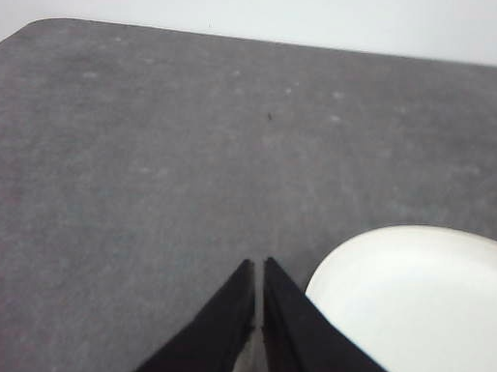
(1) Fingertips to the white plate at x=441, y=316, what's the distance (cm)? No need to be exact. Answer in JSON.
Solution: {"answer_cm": 20}
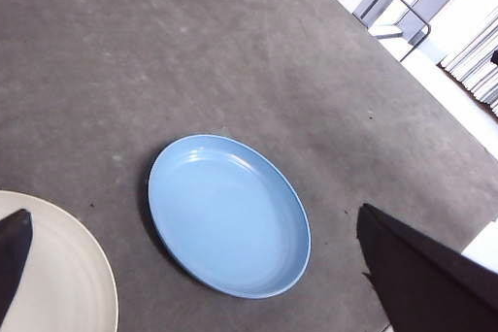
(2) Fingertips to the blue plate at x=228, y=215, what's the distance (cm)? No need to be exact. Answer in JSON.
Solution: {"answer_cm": 39}
